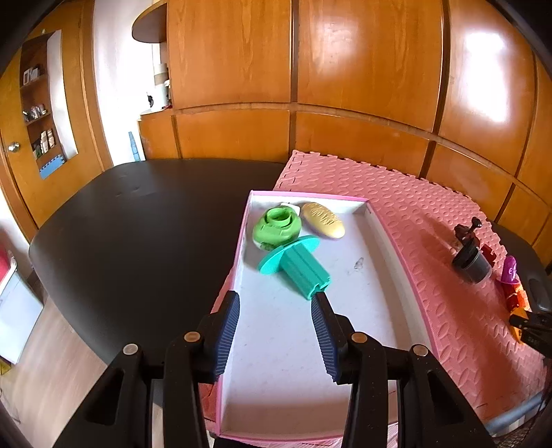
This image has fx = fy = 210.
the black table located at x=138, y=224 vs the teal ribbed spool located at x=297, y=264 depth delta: 15.6 centimetres
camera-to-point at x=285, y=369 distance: 16.0 centimetres
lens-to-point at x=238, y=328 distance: 18.8 centimetres
